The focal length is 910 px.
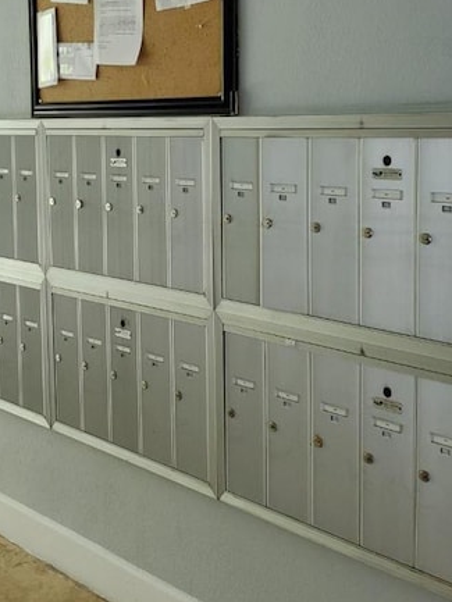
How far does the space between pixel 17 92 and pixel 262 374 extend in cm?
125

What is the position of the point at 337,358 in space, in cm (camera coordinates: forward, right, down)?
(191, 23, 11)

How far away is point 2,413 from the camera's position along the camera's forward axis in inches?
118

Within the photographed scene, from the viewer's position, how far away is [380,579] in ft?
6.48

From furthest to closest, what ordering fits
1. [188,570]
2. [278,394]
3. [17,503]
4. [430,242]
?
[17,503] → [188,570] → [278,394] → [430,242]

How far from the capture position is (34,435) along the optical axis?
2.88m

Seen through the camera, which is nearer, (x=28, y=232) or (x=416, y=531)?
(x=416, y=531)

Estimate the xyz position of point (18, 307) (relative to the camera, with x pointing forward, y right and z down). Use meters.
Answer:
(2.77, -0.63, 0.02)

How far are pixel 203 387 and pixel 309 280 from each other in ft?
1.46

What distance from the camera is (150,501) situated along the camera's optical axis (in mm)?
2498

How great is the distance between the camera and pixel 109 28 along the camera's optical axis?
2333 mm

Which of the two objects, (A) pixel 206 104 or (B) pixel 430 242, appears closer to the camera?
(B) pixel 430 242

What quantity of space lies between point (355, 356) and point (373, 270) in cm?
18

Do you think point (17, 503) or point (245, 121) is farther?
point (17, 503)

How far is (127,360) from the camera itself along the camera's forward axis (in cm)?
243

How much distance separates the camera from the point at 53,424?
8.91 ft

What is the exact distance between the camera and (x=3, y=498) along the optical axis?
9.98ft

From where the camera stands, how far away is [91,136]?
7.87 ft

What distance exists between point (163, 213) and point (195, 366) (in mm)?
380

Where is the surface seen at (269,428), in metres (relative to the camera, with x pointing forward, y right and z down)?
(2.08, 0.09, 0.28)

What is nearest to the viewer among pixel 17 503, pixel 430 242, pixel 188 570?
pixel 430 242

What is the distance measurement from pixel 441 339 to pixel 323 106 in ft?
1.78

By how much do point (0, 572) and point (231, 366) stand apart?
118 cm
